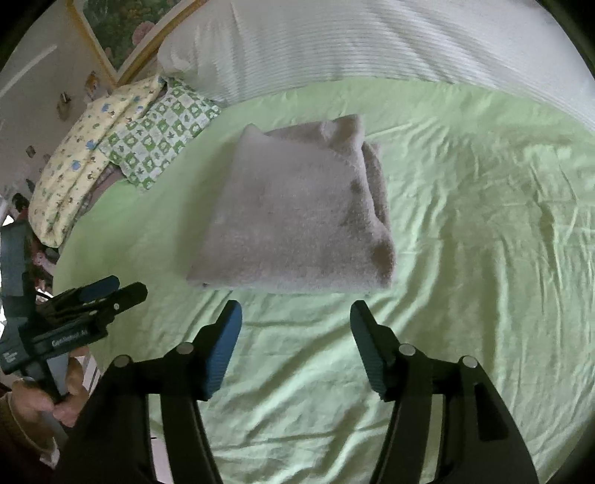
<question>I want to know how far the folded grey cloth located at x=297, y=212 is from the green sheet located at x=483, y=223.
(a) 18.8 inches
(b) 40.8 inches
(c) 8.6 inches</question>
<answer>(c)</answer>
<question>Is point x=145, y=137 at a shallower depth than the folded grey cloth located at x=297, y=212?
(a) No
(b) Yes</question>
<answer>(a)</answer>
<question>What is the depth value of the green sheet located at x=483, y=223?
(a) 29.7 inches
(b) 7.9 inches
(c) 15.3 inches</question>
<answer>(b)</answer>
